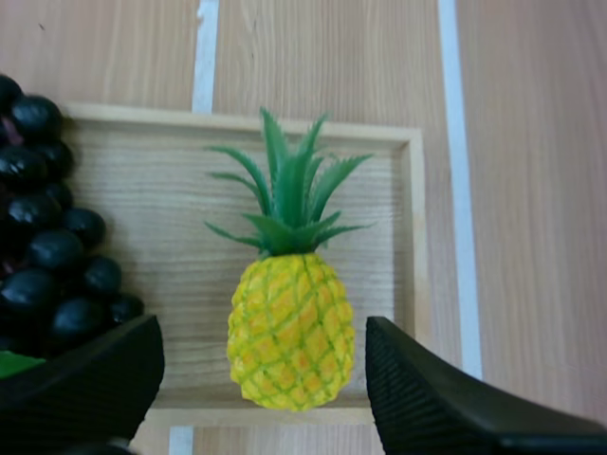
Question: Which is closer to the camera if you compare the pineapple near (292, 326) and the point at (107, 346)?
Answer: the point at (107, 346)

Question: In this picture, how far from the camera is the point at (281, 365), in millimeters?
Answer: about 142 mm

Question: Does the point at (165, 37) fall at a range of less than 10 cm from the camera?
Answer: no

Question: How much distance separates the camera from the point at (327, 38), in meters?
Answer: about 0.242 m

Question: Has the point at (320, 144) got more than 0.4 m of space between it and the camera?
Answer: no

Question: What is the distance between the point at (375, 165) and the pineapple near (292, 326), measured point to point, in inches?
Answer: about 4.7 in

